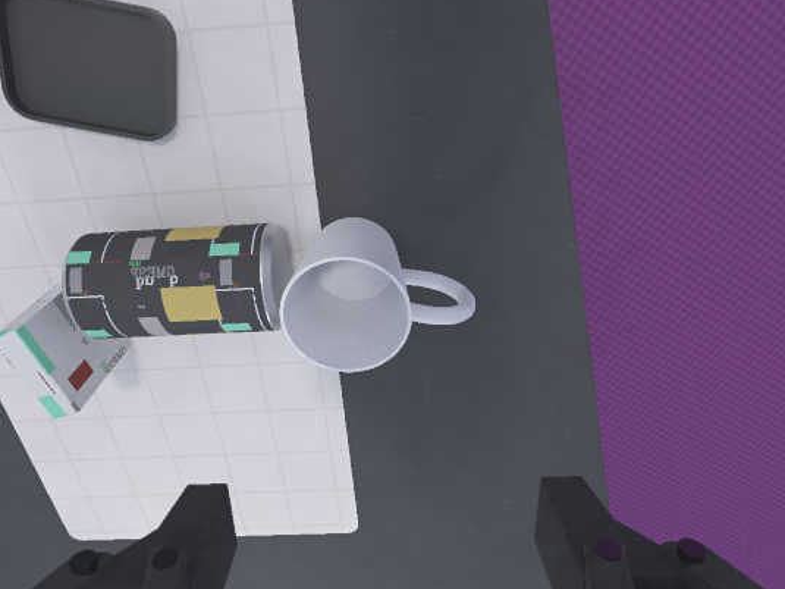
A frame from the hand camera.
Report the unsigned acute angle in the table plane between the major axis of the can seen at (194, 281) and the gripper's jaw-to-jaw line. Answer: 2 deg.
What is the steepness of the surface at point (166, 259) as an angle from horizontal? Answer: 49 deg.
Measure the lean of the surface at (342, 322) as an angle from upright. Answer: 5 deg.
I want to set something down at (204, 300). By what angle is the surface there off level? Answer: 5 deg.
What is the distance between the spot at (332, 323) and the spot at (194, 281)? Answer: 3.4 inches.
